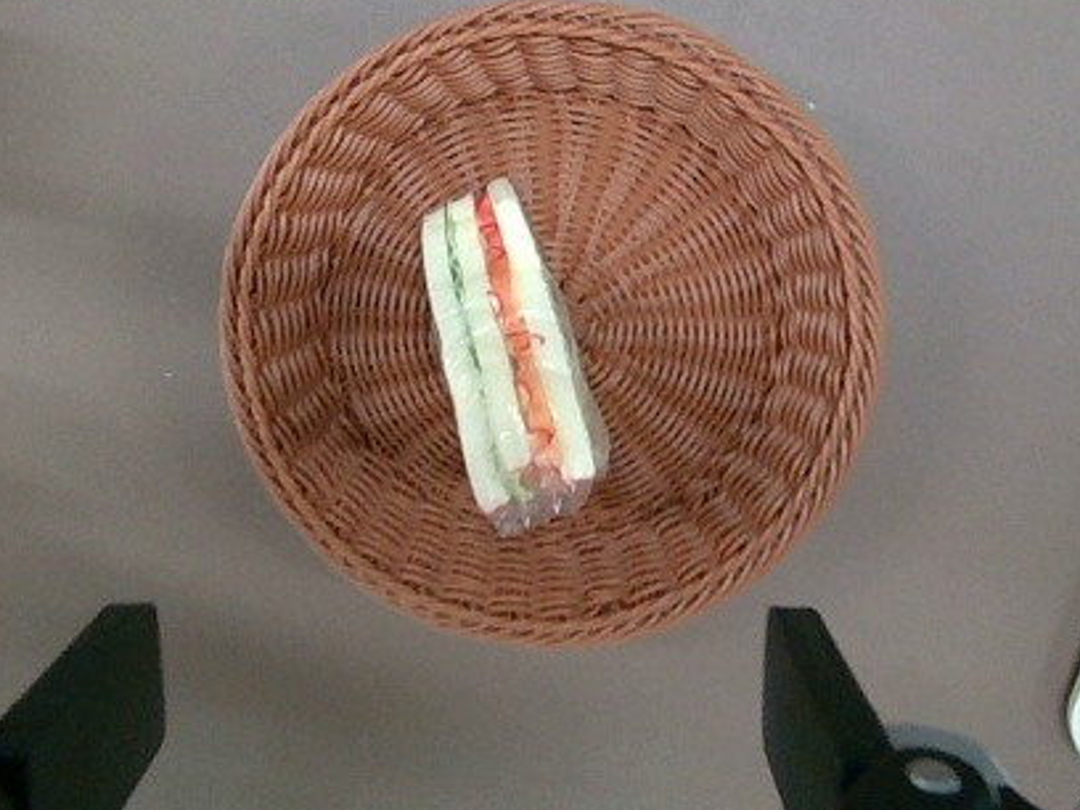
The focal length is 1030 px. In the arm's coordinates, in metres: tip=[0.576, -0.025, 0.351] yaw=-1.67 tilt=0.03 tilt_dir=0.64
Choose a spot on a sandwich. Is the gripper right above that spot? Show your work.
Sandwich: pixel (512, 350)
Going straight down, the gripper lands at: (525, 328)
Offset right in the image ≈ -0.005 m
Offset up in the image ≈ -0.008 m
Image right, in the arm's axes = (cos(yaw), sin(yaw)) = (cos(-1.67), sin(-1.67)) = (-0.099, -0.995)
Image up, in the arm's axes = (-sin(yaw), cos(yaw)) = (0.995, -0.099)
Move = offset right × image right + offset up × image up = -0.005 × (-0.099, -0.995) + (-0.008) × (0.995, -0.099) = (-0.007, 0.006) m
Target = tip + move = (0.576, -0.025) + (-0.007, 0.006) = (0.569, -0.019) m
Distance to move = √((-0.007)² + 0.006²) = 0.009 m
Lined up (within 0.02 m)? 0.009 < 0.02, so yes
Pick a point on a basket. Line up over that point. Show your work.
Basket: pixel (753, 170)
Going straight down, the gripper lands at: (525, 328)
Offset right in the image ≈ 0.102 m
Offset up in the image ≈ 0.061 m
Image right, in the arm's axes = (cos(yaw), sin(yaw)) = (cos(-1.67), sin(-1.67)) = (-0.099, -0.995)
Image up, in the arm's axes = (-sin(yaw), cos(yaw)) = (0.995, -0.099)
Move = offset right × image right + offset up × image up = 0.102 × (-0.099, -0.995) + 0.061 × (0.995, -0.099) = (0.051, -0.108) m
Target = tip + move = (0.576, -0.025) + (0.051, -0.108) = (0.627, -0.133) m
Distance to move = √(0.051² + (-0.108)²) = 0.119 m
Lined up before the move (within 0.02 m)? 0.119 ≥ 0.02, so no
